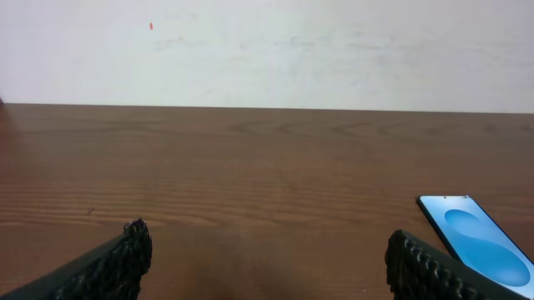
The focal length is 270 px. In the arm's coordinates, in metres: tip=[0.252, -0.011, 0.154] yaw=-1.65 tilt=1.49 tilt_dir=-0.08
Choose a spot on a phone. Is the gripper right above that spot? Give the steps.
Phone: pixel (476, 240)
Going straight down, the gripper lands: below the picture
Gap right in the picture ≈ 0.239 m
Gap up in the picture ≈ 0.141 m
Picture right, in the arm's axes = (cos(yaw), sin(yaw)) = (cos(-1.65), sin(-1.65)) = (-0.079, -0.997)
Picture up, in the arm's axes = (-sin(yaw), cos(yaw)) = (0.997, -0.079)
Move = gap right × picture right + gap up × picture up = 0.239 × (-0.079, -0.997) + 0.141 × (0.997, -0.079) = (0.122, -0.249) m
Target = tip + move = (0.252, -0.011) + (0.122, -0.249) = (0.374, -0.260) m
Distance to move = √(0.122² + (-0.249)²) = 0.277 m
Lined up (within 0.02 m)? 0.277 ≥ 0.02, so no
